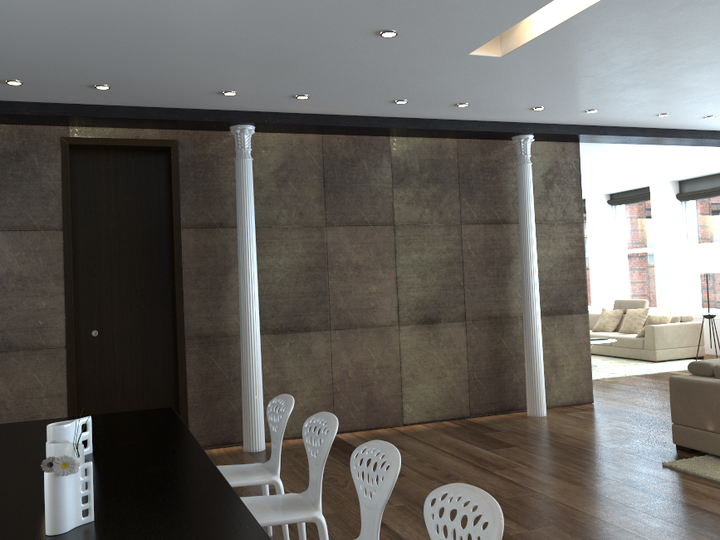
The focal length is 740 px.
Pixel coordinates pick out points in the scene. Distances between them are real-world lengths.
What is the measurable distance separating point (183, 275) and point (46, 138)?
1.64 metres

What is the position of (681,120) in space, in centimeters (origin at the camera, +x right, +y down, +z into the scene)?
(338, -157, 769)

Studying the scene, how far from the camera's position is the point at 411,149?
7.48 metres

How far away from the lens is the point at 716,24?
4.67 m

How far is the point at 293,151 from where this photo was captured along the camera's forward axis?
7.04 metres

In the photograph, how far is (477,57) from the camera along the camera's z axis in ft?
17.0

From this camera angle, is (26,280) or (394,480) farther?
(26,280)

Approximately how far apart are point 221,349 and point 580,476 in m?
3.28

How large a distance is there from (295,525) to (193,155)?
360cm

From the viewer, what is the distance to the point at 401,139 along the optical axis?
24.4 feet

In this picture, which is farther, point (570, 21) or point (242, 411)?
point (242, 411)

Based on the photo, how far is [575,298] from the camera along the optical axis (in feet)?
26.6

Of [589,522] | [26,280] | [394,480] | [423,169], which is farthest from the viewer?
[423,169]

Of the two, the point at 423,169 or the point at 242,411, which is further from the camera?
the point at 423,169

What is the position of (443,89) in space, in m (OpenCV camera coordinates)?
(0.69, -1.48, 6.00)

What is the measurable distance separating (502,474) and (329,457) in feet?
4.98

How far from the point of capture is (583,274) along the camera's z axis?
8.15m

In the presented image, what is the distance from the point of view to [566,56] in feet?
17.1

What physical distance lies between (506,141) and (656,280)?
22.1 ft

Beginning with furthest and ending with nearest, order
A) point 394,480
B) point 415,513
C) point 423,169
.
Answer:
1. point 423,169
2. point 415,513
3. point 394,480

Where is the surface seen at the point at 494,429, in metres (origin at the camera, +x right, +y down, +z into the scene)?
(1.27, 1.51, 6.99)

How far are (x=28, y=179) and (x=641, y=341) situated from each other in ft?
30.0

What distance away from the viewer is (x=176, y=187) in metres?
6.65
